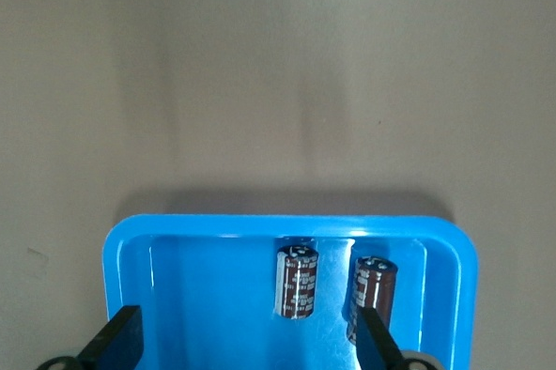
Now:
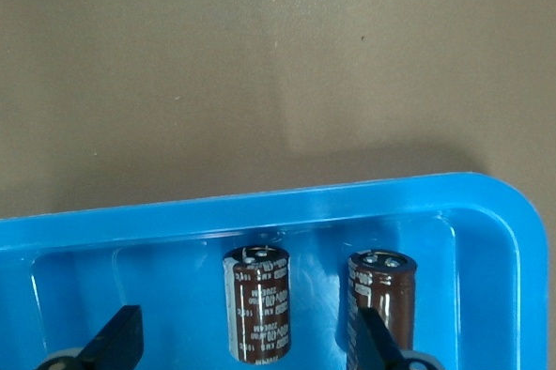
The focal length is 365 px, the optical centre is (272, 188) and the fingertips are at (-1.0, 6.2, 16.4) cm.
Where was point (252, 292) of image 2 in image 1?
[295, 274]
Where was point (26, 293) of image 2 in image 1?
[147, 259]
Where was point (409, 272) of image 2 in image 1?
[393, 273]
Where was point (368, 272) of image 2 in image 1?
[367, 270]
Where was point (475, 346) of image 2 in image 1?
[431, 324]
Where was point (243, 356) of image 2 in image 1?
[284, 312]
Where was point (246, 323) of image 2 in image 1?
[288, 293]
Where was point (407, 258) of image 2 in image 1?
[392, 264]
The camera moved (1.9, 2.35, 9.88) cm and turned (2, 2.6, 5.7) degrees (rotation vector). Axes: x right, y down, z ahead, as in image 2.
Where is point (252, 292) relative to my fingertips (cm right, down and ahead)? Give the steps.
Match in image 1: (295, 274)
Lens distortion: small
With the camera's turn undone = (295, 274) rotated by (-2, -2.6, -5.7) degrees = (288, 285)
Disparity in x = 288 - 252 = 36 px
Pixels from centre = 288 - 272 = 16 px
Depth = (focal length × move right - pixels from centre × move ahead) / disparity = (365 × 1.9 - 16 × 9.88) / 36 = (693.5 - 158.08) / 36 = 535.42 / 36 = 14.9 cm
Right of the camera = (x - centre x) × depth / focal length = (252 - 272) × 14.9 / 365 = -0.8 cm
Down from the camera = (y - centre y) × depth / focal length = (292 - 188) × 14.9 / 365 = 4.2 cm
Offset = (right, down, depth) - fingertips = (-0.8, 4.2, 14.9) - (-1.0, 6.2, 16.4) = (0.2, -2.0, -1.5) cm
Is that point where the fingertips would close? no
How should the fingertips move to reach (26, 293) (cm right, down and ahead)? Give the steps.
Match in image 1: (147, 259)
Lens distortion: small
With the camera's turn undone = (147, 259) rotated by (-2, -2.6, -5.7) degrees = (136, 287)
Disparity in x = 136 - 26 = 110 px
Pixels from centre = 136 - 272 = -136 px
Depth = (focal length × move right - pixels from centre × move ahead) / disparity = (365 × 1.9 - (-136) × 9.88) / 110 = (693.5 - (-1343.68)) / 110 = 2037.18 / 110 = 18.5 cm
Right of the camera ≈ -12.6 cm
Down from the camera ≈ 5.4 cm
Offset = (right, down, depth) - fingertips = (-12.6, 5.4, 18.5) - (-1.0, 6.2, 16.4) = (-11.6, -0.8, 2.1) cm
Is that point where the fingertips would close? no
